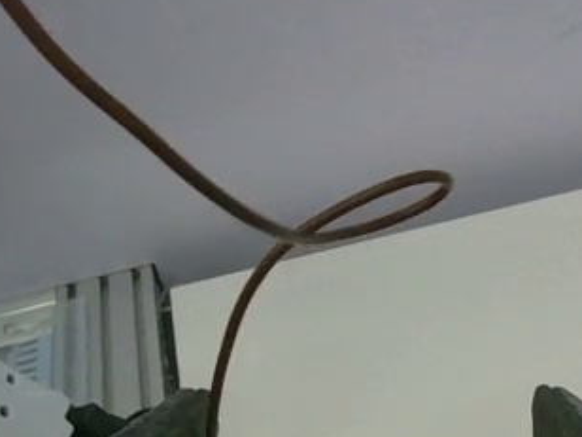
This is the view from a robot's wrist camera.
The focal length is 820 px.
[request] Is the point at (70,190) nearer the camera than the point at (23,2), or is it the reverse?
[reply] Of the point at (70,190) and the point at (23,2), nearest the camera position is the point at (23,2).
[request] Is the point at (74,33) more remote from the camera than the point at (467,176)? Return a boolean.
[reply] False
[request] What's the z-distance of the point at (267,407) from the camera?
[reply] The distance from the camera to the point at (267,407) is 621 mm.
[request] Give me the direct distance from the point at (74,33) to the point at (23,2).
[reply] Between the point at (74,33) and the point at (23,2), the distance is 39 mm.
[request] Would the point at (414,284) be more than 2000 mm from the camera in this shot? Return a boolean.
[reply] False
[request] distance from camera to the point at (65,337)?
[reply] The distance from the camera to the point at (65,337) is 717 mm.
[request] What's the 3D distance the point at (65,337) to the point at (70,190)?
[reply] Straight-line distance, the point at (65,337) to the point at (70,190): 126 mm.
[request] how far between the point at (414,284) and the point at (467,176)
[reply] Measured point to point, the point at (414,284) and the point at (467,176) are 146 mm apart.
